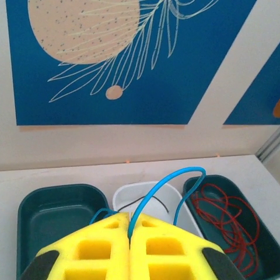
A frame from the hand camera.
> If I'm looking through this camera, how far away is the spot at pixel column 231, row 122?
26.9 in.
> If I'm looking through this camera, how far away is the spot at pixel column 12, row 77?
14.8 in.
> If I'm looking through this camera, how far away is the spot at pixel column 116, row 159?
24.7 in.
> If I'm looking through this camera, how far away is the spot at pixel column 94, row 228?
3.0 in.
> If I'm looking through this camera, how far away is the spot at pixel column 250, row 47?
19.8 in.
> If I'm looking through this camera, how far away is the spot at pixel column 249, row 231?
21.8 in.
